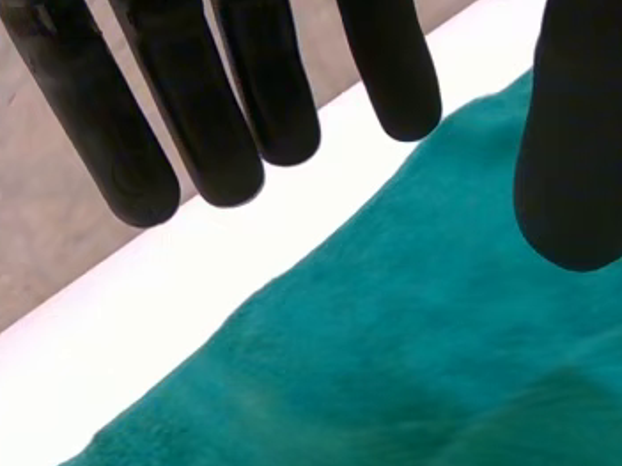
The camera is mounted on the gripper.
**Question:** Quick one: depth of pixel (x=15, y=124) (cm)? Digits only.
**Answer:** 57.0

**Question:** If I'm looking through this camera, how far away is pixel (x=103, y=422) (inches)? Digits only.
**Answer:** 14.9

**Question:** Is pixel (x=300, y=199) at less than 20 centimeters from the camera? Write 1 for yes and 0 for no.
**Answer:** 0

